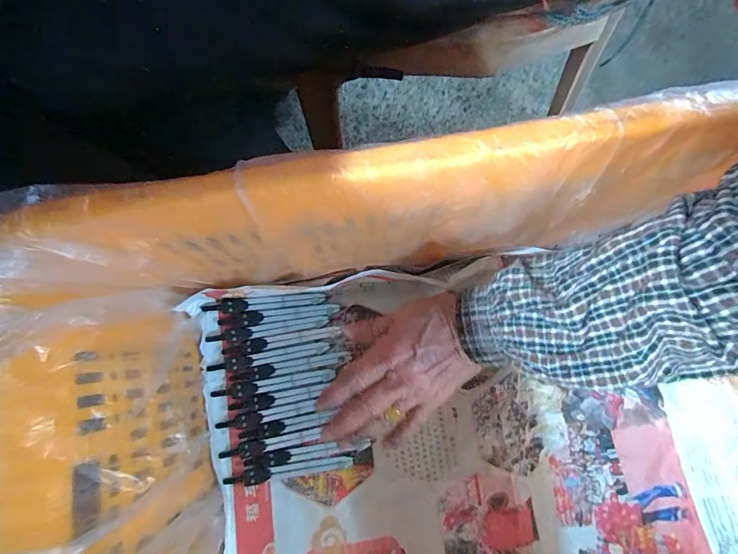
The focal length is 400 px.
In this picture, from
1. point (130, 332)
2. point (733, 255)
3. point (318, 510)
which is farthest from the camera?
point (318, 510)

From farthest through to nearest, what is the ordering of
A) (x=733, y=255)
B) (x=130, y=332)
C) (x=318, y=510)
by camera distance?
(x=318, y=510) > (x=130, y=332) > (x=733, y=255)

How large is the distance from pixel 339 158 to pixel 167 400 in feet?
0.756

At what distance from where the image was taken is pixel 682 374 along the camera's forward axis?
0.242 m

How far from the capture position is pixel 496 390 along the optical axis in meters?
0.349

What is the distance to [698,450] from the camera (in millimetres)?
344

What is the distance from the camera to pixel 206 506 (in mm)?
455

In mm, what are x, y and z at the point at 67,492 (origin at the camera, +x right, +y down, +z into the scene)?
(-151, 108, 200)

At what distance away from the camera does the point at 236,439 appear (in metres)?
0.359

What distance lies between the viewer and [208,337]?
1.213 feet

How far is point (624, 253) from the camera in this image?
225 mm

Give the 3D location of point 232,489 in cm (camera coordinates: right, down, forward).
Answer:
(-12.0, 18.7, 35.3)

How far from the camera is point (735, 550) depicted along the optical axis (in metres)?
0.325

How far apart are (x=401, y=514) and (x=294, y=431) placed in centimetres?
11.7

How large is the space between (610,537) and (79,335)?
1.402 ft

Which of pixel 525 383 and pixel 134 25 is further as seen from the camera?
pixel 134 25

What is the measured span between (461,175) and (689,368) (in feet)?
0.601

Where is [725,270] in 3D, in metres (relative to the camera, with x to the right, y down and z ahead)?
(0.171, -0.003, 0.193)

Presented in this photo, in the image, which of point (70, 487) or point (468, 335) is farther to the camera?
point (468, 335)

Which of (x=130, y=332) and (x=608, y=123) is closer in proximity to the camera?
(x=608, y=123)

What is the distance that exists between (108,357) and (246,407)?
0.144 metres

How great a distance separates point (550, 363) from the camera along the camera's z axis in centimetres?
24.3
